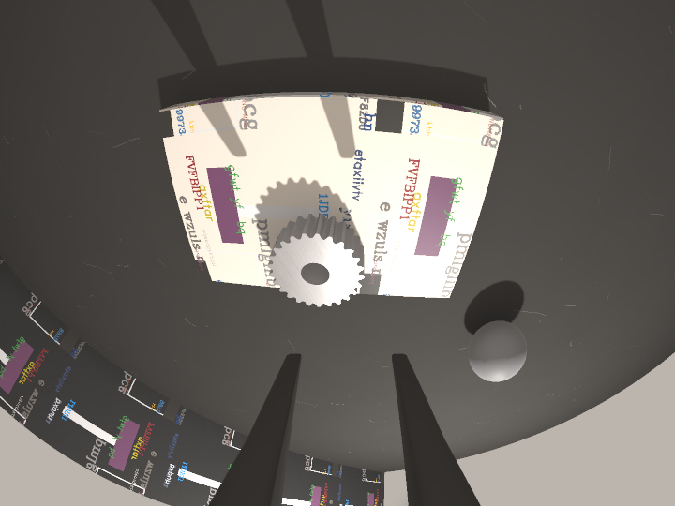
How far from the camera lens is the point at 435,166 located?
0.439 ft

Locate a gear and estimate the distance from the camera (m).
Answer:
(321,250), 0.146 m

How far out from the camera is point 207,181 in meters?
0.148

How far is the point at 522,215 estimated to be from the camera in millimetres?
164

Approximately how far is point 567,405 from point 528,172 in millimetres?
621

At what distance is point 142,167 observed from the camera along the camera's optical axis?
0.161 meters

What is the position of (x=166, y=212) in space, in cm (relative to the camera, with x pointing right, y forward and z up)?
(-13.0, 18.4, 3.1)

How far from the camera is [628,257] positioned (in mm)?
172

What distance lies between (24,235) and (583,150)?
62.5 centimetres

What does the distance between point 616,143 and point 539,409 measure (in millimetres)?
540

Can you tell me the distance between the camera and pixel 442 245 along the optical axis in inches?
6.42

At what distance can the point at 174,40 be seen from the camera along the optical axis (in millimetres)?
110

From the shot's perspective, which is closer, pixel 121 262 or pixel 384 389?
pixel 121 262

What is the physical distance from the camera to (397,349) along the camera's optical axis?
0.869 ft

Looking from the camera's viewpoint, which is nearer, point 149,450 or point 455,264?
point 455,264

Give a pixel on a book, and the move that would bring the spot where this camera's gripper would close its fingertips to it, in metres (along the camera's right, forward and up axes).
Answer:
(331, 170), offset (-0.007, 0.015, 0.092)

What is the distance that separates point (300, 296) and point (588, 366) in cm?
48.5

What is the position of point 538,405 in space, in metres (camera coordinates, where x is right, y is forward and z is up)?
(0.390, 0.386, -0.296)

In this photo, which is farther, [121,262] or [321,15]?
[121,262]

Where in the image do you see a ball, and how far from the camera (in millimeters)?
(497,350), 193 millimeters
